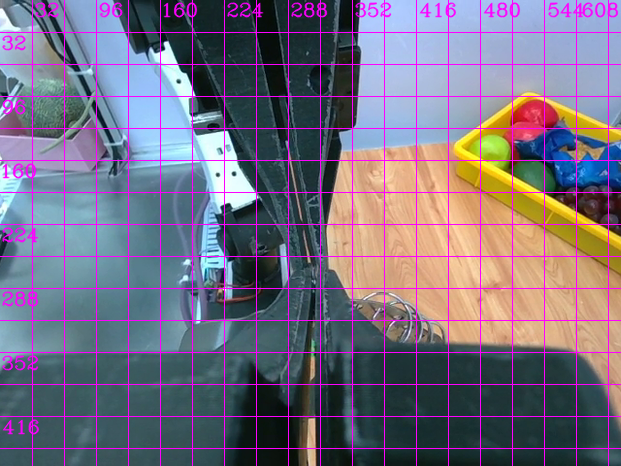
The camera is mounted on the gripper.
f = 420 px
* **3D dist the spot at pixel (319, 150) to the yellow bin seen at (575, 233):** 59.9 cm
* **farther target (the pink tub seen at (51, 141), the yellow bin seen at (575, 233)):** The pink tub
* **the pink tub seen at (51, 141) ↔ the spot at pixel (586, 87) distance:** 98.0 cm
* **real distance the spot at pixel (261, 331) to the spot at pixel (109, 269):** 60.4 cm
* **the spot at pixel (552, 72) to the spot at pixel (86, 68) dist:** 80.8 cm
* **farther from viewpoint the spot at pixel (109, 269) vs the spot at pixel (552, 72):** The spot at pixel (552, 72)
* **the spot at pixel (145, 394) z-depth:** 3.2 cm
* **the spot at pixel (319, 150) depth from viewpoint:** 14.6 cm
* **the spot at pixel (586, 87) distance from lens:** 79.0 cm
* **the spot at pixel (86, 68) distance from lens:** 64.6 cm
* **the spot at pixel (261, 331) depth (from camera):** 8.9 cm
